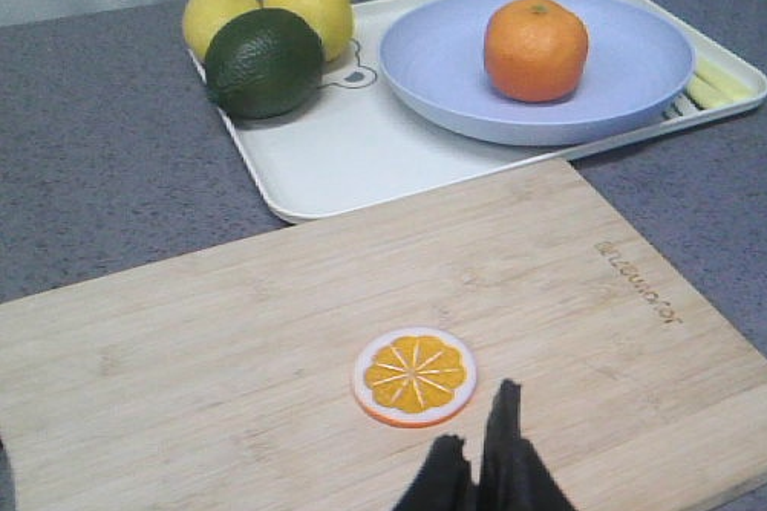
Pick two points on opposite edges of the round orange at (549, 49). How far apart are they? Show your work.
Physical size ≈ 6.9 cm
Edges: (484, 49), (587, 49)
Apparent size = 587 - 484 = 103 px
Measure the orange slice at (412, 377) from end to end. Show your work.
Physical size ≈ 5.6 cm
Edges: (352, 377), (475, 377)
Apparent size = 475 - 352 = 123 px
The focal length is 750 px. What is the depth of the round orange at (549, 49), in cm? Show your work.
Distance = focal length · physical size / apparent size = 750 · 6.9 / 103 = 50.2 cm
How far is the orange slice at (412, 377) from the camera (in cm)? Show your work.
Distance = focal length · physical size / apparent size = 750 · 5.6 / 123 = 34.1 cm
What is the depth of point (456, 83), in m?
0.57
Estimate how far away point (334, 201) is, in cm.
46.1
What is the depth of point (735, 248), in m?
0.44
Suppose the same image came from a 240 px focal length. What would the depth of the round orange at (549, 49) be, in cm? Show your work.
Distance = focal length · physical size / apparent size = 240 · 6.9 / 103 = 16.1 cm
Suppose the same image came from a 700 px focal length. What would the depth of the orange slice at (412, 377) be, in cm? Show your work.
Distance = focal length · physical size / apparent size = 700 · 5.6 / 123 = 31.9 cm
